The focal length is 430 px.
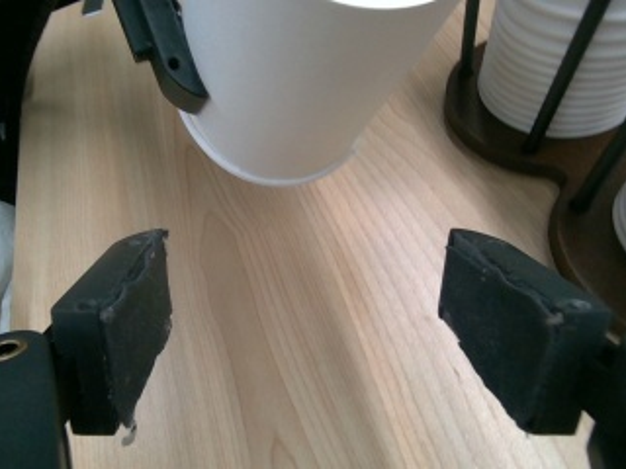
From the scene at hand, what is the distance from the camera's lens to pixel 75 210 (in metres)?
0.259

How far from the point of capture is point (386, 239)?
220 mm

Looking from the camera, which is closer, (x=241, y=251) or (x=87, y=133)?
(x=241, y=251)

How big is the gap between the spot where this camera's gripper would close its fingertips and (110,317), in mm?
58

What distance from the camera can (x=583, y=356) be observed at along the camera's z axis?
0.070 meters

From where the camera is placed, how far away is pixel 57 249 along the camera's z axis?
0.244m

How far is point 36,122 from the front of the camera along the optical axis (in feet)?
1.025

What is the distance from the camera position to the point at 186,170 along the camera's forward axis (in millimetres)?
263

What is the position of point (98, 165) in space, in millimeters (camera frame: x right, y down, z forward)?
(-147, -48, 277)

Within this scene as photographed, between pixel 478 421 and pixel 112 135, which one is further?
pixel 112 135

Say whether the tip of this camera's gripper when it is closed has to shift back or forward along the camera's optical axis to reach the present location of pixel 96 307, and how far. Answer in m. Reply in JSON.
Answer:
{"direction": "back", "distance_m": 0.050}

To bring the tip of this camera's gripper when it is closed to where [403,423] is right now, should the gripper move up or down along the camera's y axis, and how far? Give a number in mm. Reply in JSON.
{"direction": "down", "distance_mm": 70}

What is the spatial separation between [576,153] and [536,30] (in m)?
0.065

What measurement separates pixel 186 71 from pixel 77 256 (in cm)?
17.0

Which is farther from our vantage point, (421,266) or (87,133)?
(87,133)

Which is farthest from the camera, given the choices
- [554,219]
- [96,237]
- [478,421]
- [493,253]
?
[96,237]

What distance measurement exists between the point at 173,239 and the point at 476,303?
187 mm

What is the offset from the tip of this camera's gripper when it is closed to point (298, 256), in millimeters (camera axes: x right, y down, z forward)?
(-6, 5, 108)

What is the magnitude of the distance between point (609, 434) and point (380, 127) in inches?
8.46

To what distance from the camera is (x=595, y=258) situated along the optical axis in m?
0.190

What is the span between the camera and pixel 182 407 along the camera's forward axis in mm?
187

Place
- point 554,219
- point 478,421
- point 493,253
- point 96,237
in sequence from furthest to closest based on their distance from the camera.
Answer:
point 96,237 > point 554,219 > point 478,421 > point 493,253

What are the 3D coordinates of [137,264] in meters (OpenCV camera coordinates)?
(-0.033, 0.006, 0.078)

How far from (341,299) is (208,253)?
3.05 inches

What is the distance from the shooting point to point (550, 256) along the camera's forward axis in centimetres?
20.4

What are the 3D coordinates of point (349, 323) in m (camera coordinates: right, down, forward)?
(0.016, 0.041, 0.199)

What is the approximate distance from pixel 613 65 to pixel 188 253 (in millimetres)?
212
